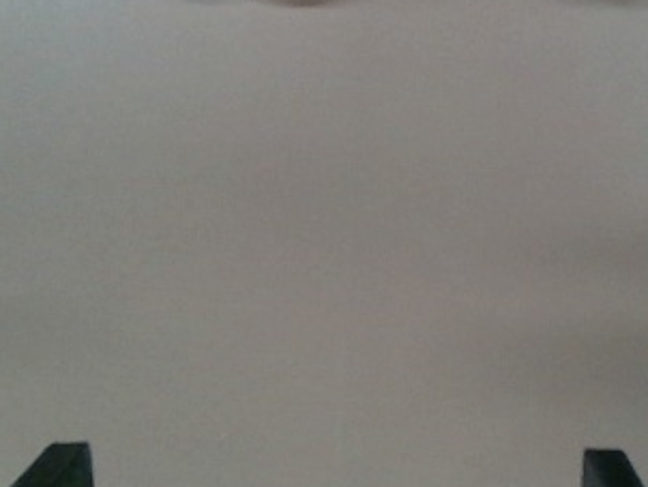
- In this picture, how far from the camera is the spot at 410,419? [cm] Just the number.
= 59.5
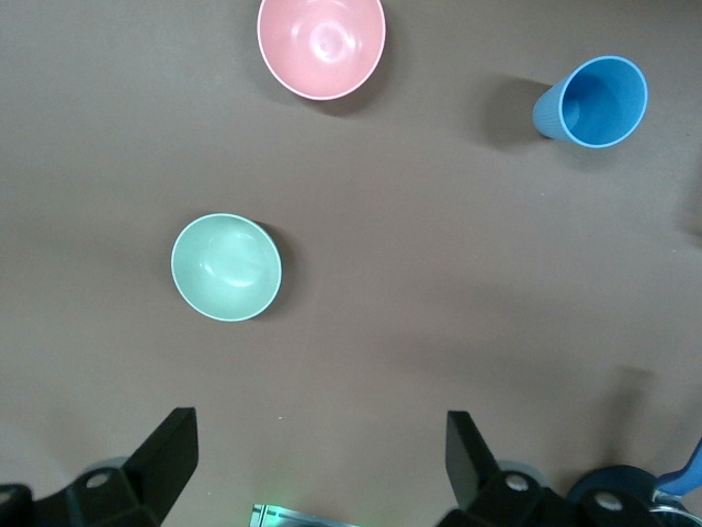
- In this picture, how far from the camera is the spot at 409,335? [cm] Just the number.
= 58.2
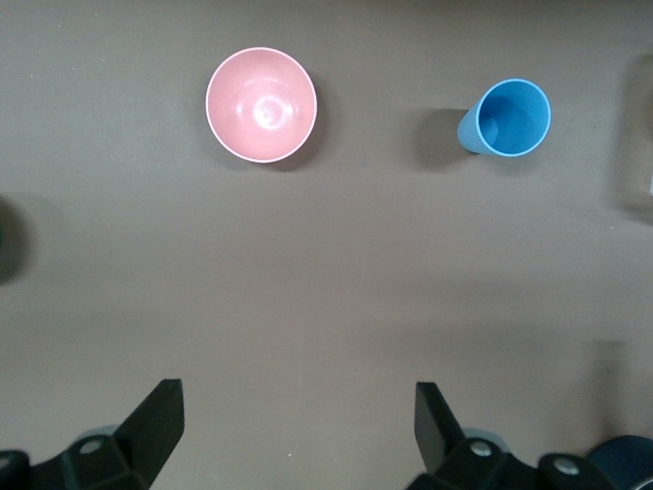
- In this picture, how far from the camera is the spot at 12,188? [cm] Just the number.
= 54.6
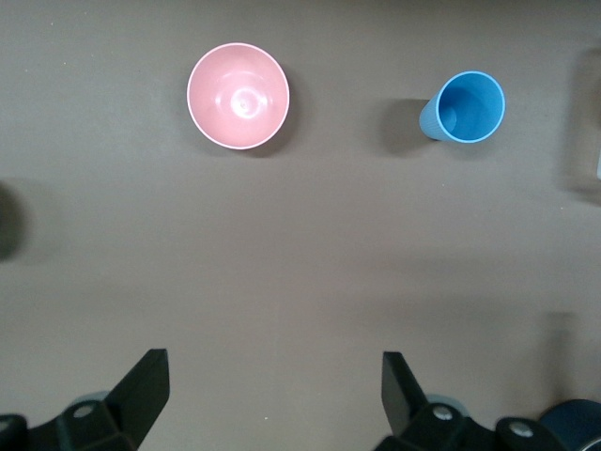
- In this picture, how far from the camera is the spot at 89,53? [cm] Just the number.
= 52.1
